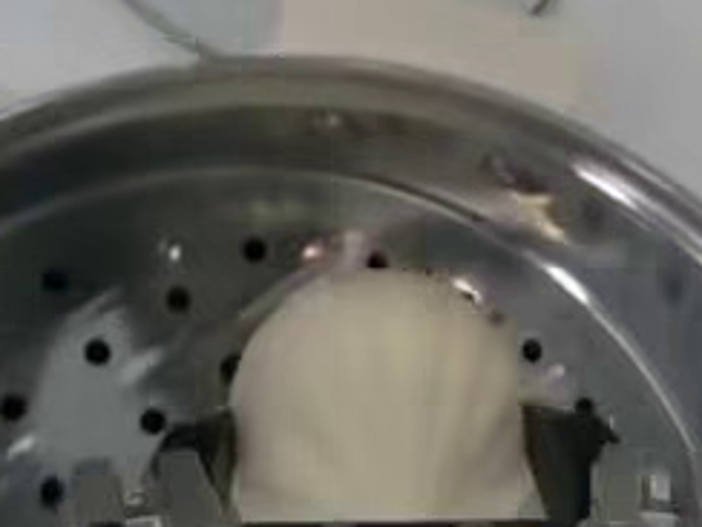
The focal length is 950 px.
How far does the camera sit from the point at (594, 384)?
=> Around 27.0 cm.
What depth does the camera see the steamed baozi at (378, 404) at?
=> Around 22.7 cm.
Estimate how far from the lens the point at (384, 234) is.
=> Around 25.5 cm.
